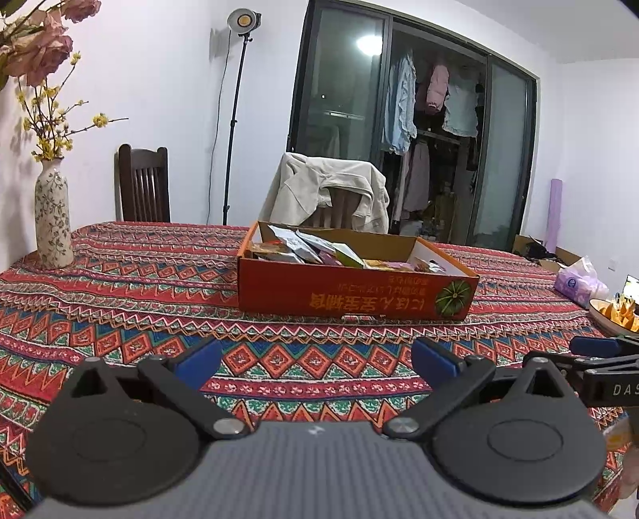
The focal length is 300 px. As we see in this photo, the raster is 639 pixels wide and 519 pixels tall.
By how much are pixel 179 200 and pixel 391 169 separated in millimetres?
2574

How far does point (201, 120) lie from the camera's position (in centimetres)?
149.8

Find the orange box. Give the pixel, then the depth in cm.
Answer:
(352, 294), 35.9 cm

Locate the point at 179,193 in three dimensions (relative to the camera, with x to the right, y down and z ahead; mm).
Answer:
(-684, -364, 1353)

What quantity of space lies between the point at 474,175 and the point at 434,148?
24.81 inches

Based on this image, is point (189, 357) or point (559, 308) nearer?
point (189, 357)

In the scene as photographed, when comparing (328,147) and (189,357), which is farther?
(328,147)

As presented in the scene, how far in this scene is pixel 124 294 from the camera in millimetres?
345

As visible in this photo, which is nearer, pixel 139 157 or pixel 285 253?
pixel 285 253

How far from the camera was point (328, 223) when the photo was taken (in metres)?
1.371

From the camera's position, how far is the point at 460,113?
265.9cm

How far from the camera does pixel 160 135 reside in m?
1.035

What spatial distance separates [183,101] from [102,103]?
71.3 cm

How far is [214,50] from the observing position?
1.462 m

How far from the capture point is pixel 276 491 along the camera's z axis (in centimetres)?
4.1

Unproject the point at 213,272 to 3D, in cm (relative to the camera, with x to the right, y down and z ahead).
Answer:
(-16.6, 1.0, 46.2)

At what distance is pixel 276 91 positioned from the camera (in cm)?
174.5

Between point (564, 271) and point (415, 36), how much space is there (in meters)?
2.435
